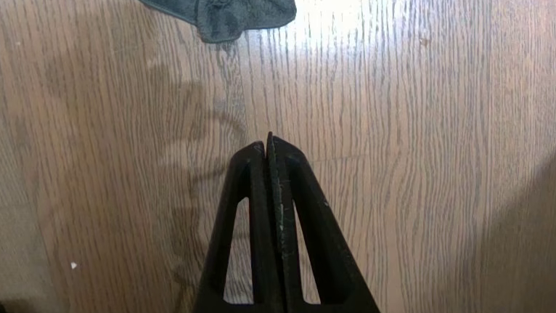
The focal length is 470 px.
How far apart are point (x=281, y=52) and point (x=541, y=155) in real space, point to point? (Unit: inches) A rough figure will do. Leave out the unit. 12
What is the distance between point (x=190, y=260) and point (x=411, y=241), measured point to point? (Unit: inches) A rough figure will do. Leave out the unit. 10
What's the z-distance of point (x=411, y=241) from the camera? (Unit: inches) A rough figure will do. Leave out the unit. 22
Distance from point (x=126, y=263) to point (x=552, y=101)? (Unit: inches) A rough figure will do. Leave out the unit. 20
